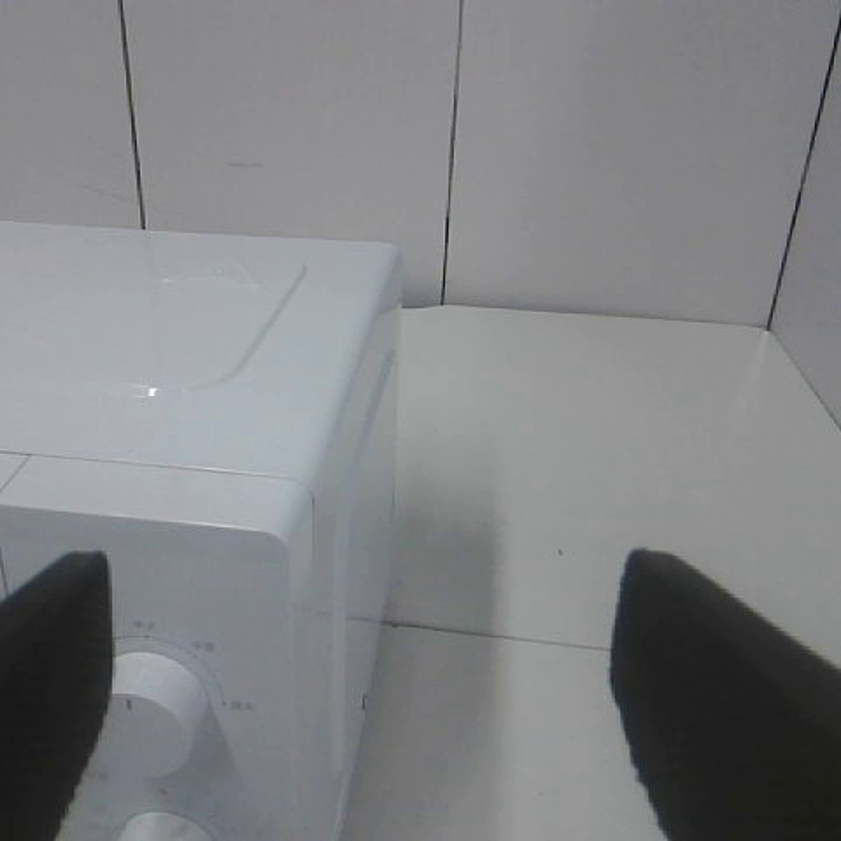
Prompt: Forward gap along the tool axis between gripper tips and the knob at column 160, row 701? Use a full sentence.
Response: The forward offset of the knob at column 160, row 701 from the gripper's fingertips along the gripper's pointing direction is 4.7in.

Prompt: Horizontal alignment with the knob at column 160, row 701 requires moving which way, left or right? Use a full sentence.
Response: Relative to the end effector, the knob at column 160, row 701 falls on the left.

